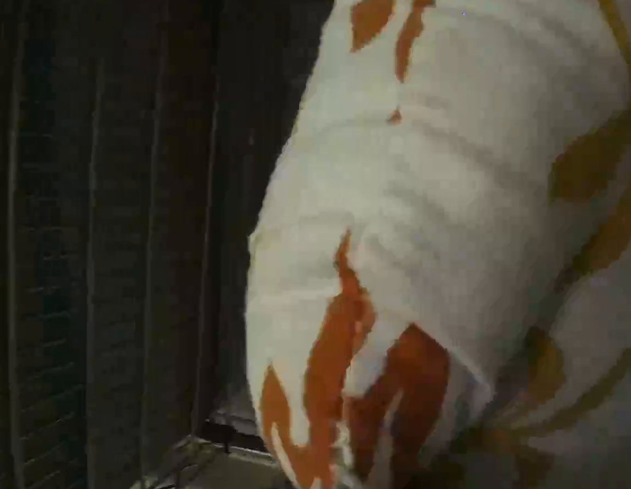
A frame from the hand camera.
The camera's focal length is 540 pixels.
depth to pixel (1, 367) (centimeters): 33
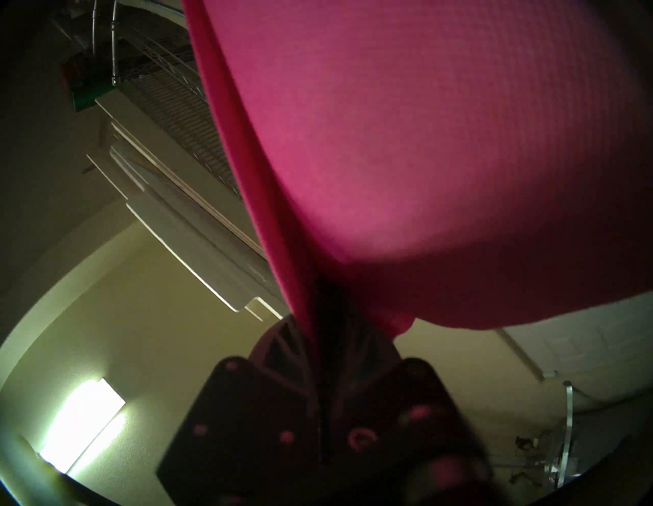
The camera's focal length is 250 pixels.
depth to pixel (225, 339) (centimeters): 167
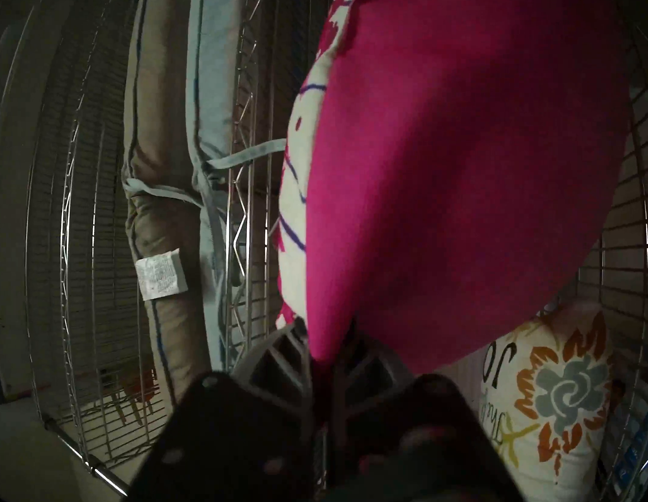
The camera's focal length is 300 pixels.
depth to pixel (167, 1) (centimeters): 35
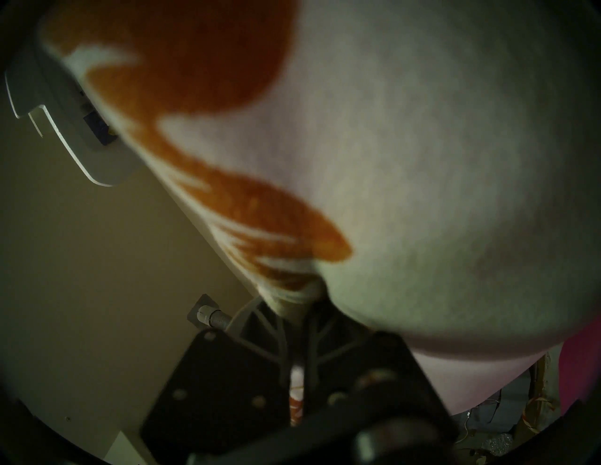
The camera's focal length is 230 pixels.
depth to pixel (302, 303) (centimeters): 9
